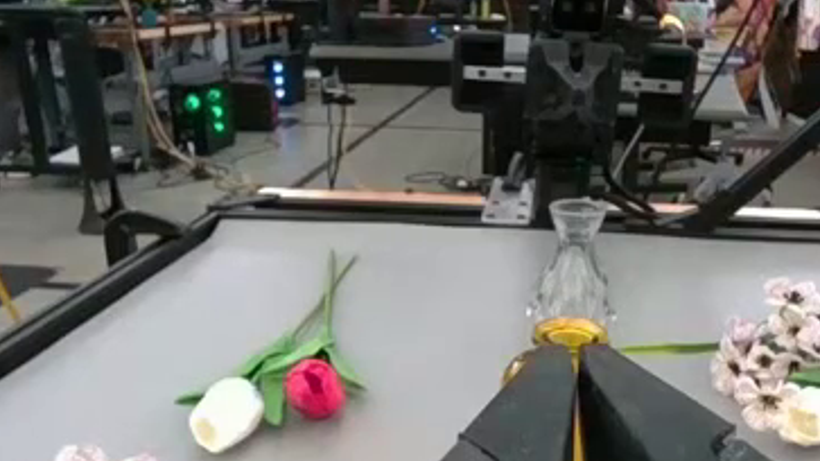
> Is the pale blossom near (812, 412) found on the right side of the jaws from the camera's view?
Yes.
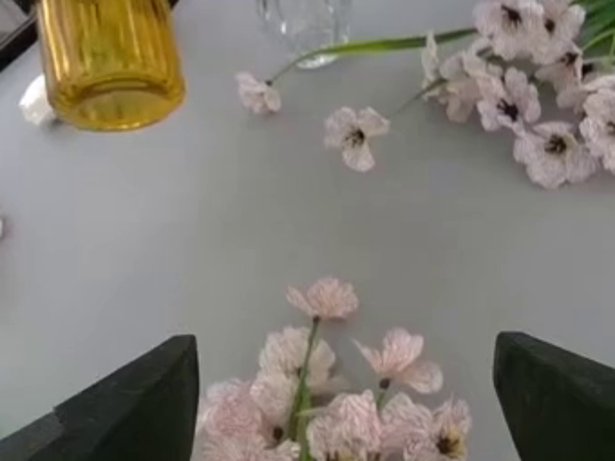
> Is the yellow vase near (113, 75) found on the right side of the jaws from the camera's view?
No.
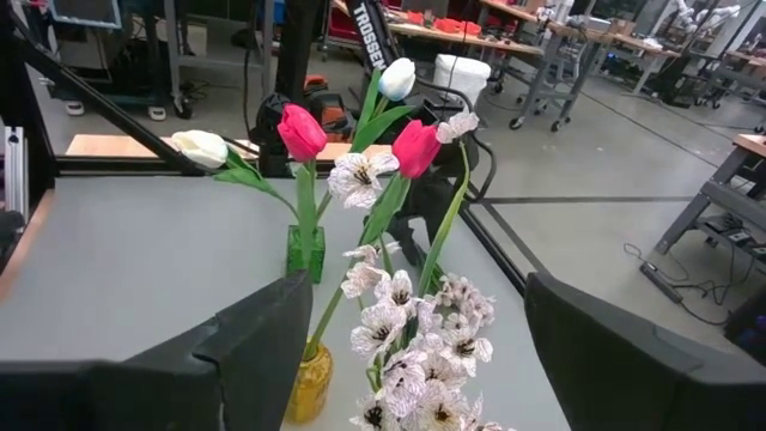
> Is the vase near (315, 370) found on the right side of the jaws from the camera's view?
No.
